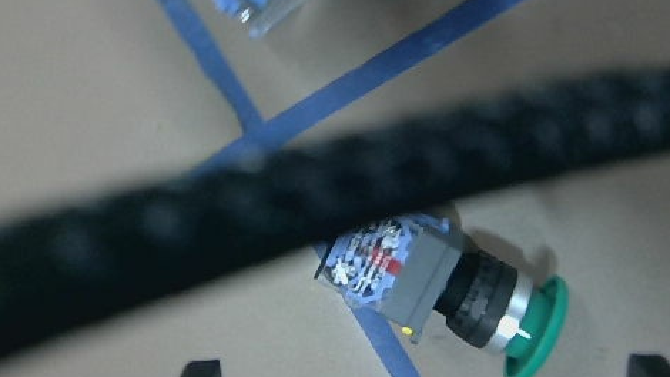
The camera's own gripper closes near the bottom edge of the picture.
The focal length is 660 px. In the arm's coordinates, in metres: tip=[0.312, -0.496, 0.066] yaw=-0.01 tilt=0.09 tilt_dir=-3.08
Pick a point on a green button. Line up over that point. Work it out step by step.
Green button: pixel (455, 289)
Going straight down, the gripper lands at: (422, 296)
Gap right in the image ≈ 0.011 m
Gap up in the image ≈ 0.001 m
Image right, in the arm's axes = (cos(yaw), sin(yaw)) = (cos(-0.01), sin(-0.01)) = (1.000, -0.010)
Image up, in the arm's axes = (-sin(yaw), cos(yaw)) = (0.010, 1.000)
Move = gap right * image right + gap up * image up = 0.011 * (1.000, -0.010) + 0.001 * (0.010, 1.000) = (0.011, 0.001) m
Goal = tip + move = (0.312, -0.496) + (0.011, 0.001) = (0.323, -0.495) m
Length of the move = sqrt(0.011^2 + 0.001^2) = 0.011 m
Already lined up (within 0.02 m)? 0.011 < 0.02, so yes
